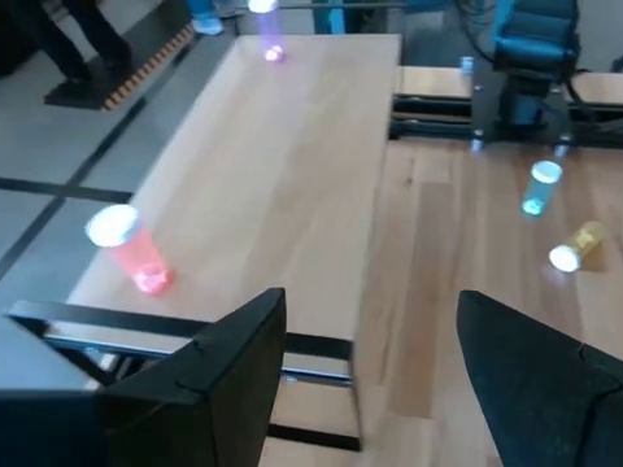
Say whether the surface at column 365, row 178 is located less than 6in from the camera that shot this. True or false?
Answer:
False
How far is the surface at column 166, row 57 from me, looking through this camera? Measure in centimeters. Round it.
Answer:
273cm
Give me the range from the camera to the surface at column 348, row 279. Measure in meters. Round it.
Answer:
0.27m
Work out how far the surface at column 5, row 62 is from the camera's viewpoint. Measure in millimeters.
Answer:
2756mm
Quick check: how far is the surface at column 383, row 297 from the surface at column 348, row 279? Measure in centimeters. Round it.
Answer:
17cm
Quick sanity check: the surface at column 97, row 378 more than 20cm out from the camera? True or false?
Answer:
True
